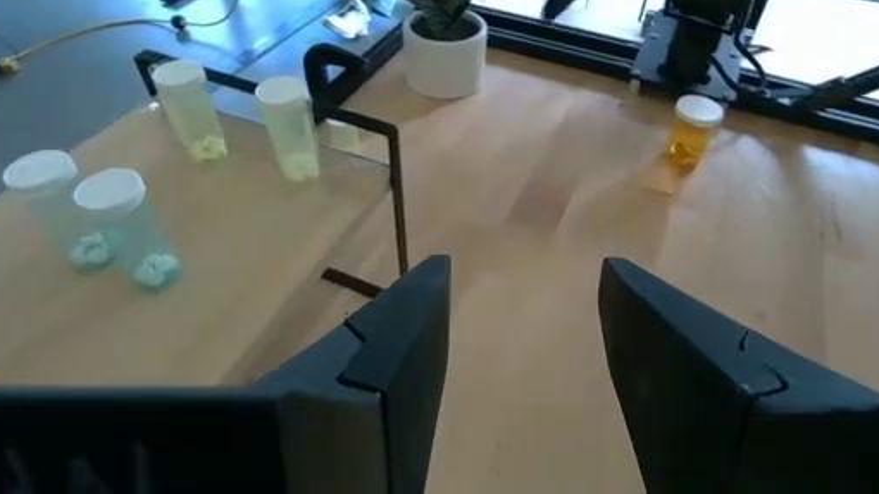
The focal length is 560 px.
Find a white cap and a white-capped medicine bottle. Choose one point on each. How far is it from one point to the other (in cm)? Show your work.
White cap: at (45, 167), depth ≈ 25.8 cm
White-capped medicine bottle: at (111, 193), depth ≈ 24.8 cm
Difference across the image ≈ 4.0 cm
Depth difference = 25.8 - 24.8 = 1.0 cm
Distance = √(difference across the image² + depth difference²) = √(4.0² + 1.0²) = 4.1 cm
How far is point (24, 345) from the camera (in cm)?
25.8
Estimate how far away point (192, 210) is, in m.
0.324
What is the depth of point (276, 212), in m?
0.326
